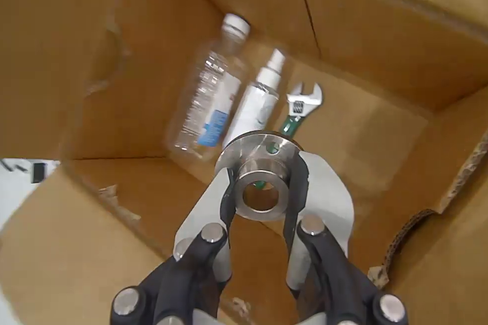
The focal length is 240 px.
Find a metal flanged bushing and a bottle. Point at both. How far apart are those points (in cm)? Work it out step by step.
Metal flanged bushing: pixel (259, 158), depth ≈ 13.3 cm
Bottle: pixel (259, 99), depth ≈ 27.9 cm
Gap in the image plane ≈ 7.8 cm
Depth gap = 27.9 - 13.3 = 14.6 cm
Distance = √(gap in the image plane² + depth gap²) = √(7.8² + 14.6²) = 16.6 cm
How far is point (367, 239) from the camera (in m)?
0.241
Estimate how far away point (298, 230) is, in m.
0.086
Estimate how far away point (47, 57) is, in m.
0.178
